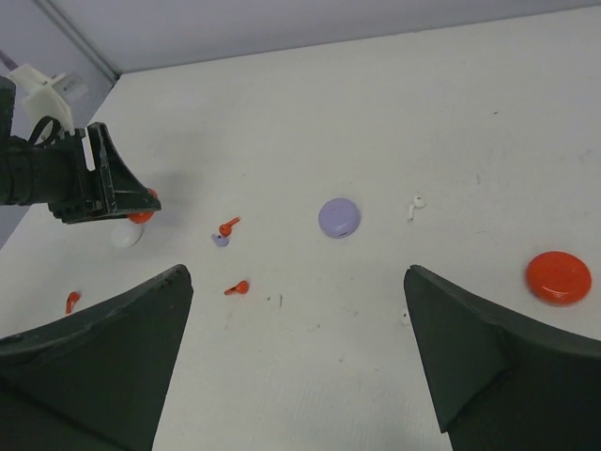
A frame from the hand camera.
Input: In the real world, how wide is the purple puck at (337, 217)?
Output: 0.050 m
Input: What's the 3D distance the purple puck at (337, 217) to the white earbud at (413, 205)?
Output: 0.089 m
Input: How far does the white earbud at (413, 205) lie from the point of view of this shot?
Output: 0.424 m
Input: Tell me how far into the scene the purple puck at (337, 217) sits, measured from the camera.
Output: 0.431 m
